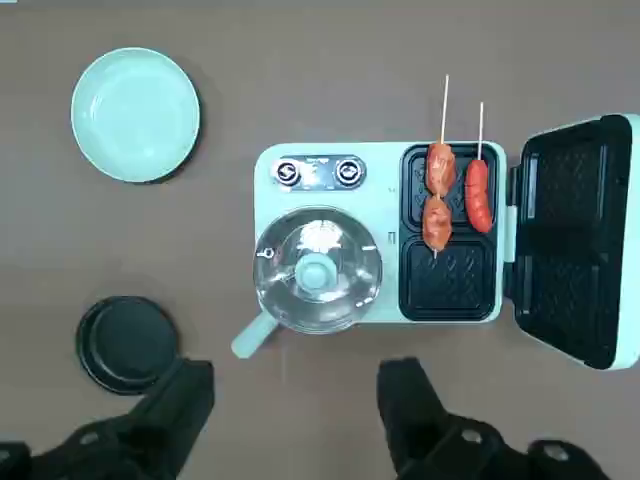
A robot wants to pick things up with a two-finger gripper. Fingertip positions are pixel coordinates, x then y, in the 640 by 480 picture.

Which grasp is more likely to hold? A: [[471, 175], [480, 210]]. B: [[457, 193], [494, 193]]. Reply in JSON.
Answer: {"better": "B", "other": "too_narrow"}

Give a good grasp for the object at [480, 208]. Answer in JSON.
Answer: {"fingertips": [[456, 196], [495, 191]]}

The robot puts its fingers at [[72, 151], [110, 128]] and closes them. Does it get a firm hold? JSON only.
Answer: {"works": true}

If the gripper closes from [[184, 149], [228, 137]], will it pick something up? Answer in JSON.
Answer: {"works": false, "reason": "finger_hits_object"}

